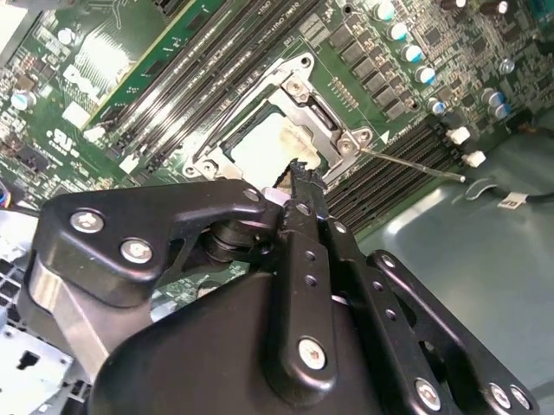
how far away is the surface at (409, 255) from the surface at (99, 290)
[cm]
19

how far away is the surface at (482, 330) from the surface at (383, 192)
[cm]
10

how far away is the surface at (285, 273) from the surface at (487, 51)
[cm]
18

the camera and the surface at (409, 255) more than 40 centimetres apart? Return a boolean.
False

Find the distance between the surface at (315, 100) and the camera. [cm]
19

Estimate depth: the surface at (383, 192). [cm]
22

